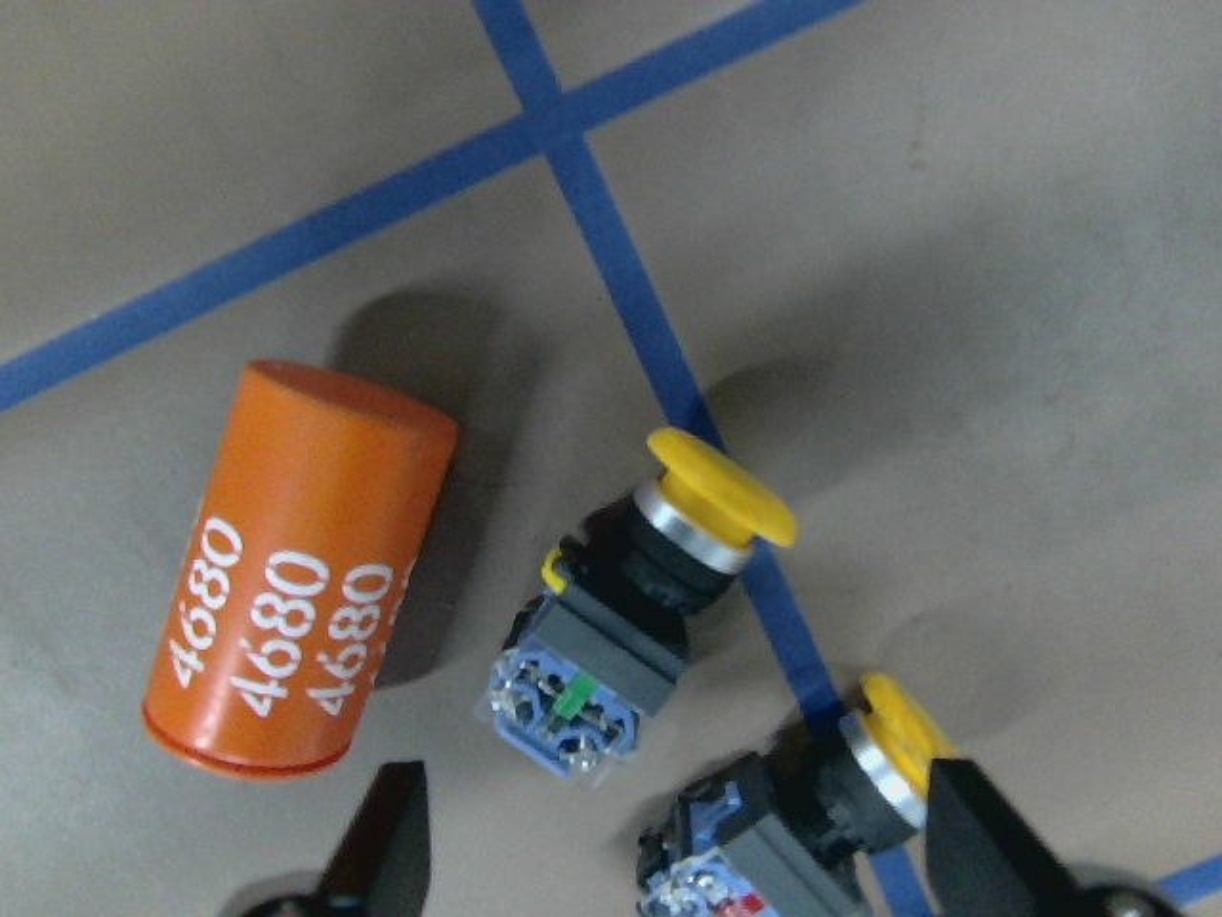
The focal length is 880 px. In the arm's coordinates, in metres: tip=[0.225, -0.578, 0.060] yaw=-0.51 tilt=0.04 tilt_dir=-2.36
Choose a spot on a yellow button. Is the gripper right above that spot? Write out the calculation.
Yellow button: at (640, 602)
Spot straight below the gripper: (675, 711)
Offset right in the image ≈ -0.007 m
Offset up in the image ≈ 0.023 m
Image right, in the arm's axes = (cos(yaw), sin(yaw)) = (cos(-0.51), sin(-0.51)) = (0.873, -0.488)
Image up, in the arm's axes = (-sin(yaw), cos(yaw)) = (0.488, 0.873)
Move = offset right × image right + offset up × image up = -0.007 × (0.873, -0.488) + 0.023 × (0.488, 0.873) = (0.005, 0.023) m
Goal = tip + move = (0.225, -0.578) + (0.005, 0.023) = (0.230, -0.555) m
Length of the move = √(0.005² + 0.023²) = 0.024 m
Lined up (within 0.02 m)? 0.024 ≥ 0.02, so no
